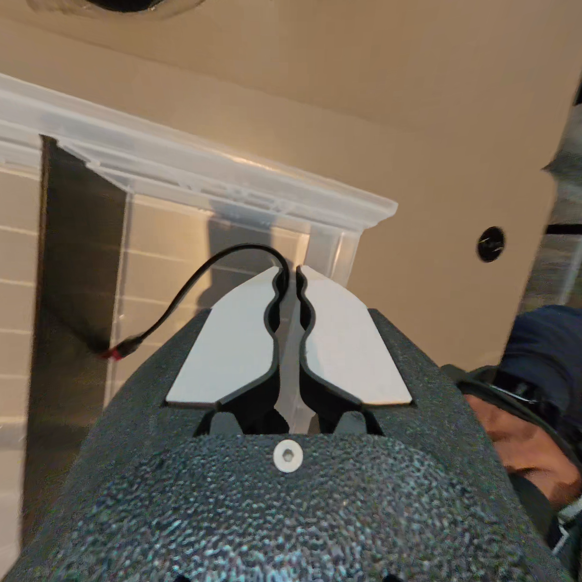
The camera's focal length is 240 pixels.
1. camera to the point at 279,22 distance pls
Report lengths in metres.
That's 0.171 metres.
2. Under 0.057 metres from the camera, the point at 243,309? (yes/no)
No.
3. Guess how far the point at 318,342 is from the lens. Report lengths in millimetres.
Roughly 80 millimetres.
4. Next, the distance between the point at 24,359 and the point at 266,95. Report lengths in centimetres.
Somewhere around 25.6 centimetres.
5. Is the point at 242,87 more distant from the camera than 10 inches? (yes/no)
No.
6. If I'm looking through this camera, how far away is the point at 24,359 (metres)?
Somewhere near 0.174 metres.
